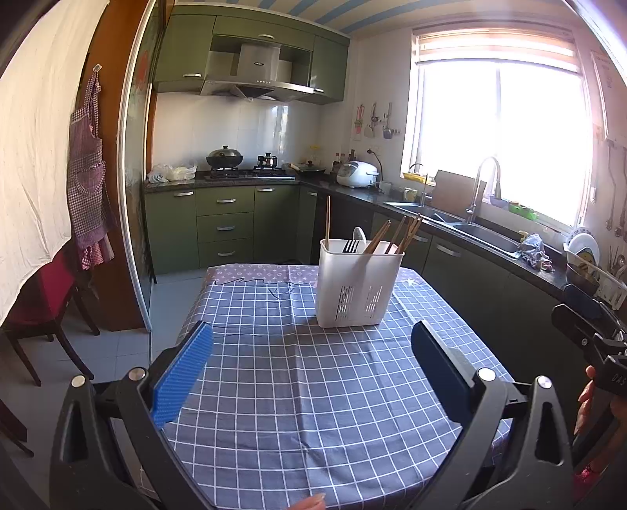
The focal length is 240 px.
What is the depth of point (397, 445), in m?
0.22
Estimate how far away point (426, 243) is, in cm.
103.2
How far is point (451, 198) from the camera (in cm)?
134.8
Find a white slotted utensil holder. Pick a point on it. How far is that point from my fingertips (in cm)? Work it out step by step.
Where the fingertips would meet: pixel (311, 320), depth ≈ 13.1 cm
White slotted utensil holder: pixel (356, 284), depth ≈ 40.8 cm
Ahead = object depth − fingertip depth = 40.8 − 13.1 = 27.7 cm
Right of the fingertips ≈ 7.6 cm
Down from the fingertips ≈ 1.2 cm
Distance = √(ahead² + right² + down²) = √(27.7² + 7.6² + 1.2²) = 28.7 cm
